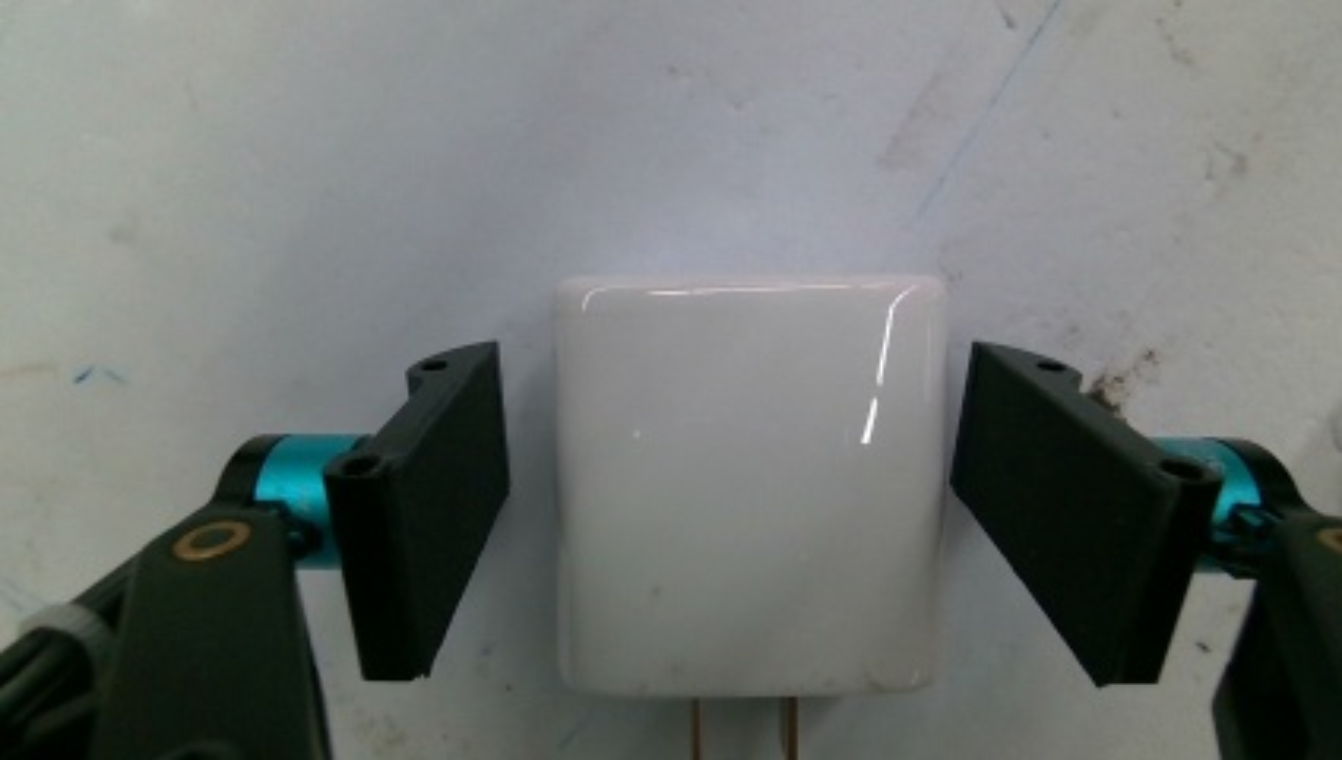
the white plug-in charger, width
roughly 44 millimeters
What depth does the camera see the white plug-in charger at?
roughly 79 millimeters
